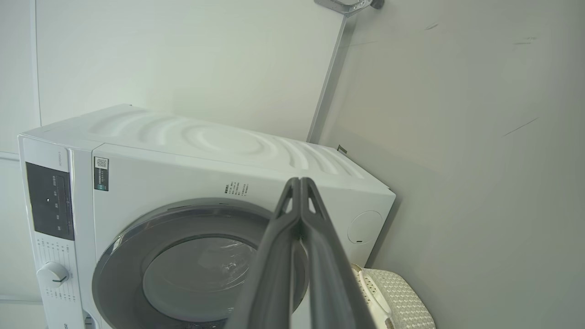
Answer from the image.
Say whether the point at (54, 288) sits closer to the lens than the point at (518, 194) does. Yes or no?

no

How far from the camera would you say the point at (434, 310) is? Reply in plain English.

Depth: 456 mm.

How much distance separates the camera from the point at (511, 199)? Reply in plain English.

Estimated at 369 mm.

distance from camera to the point at (174, 92)? Reply in plain English.

Roughly 921 mm from the viewpoint.

how far away is the point at (70, 233) from the camera in this shot
Reply in plain English.

I'd say 452 mm.

Could you work out the distance between the point at (434, 310) and the point at (54, 288)? Reply in plain English.

Around 857 mm.

What is the direct line distance between the point at (320, 88) and the point at (70, 233)? Reply in plain English.

1004 mm or so.

